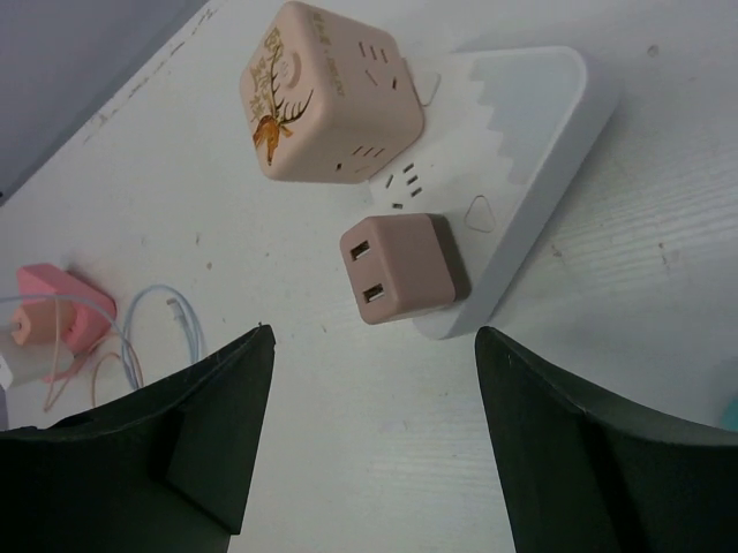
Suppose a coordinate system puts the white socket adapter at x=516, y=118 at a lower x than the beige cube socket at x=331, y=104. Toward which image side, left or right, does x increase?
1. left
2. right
1
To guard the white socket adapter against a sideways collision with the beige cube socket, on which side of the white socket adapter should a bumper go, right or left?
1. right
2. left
2
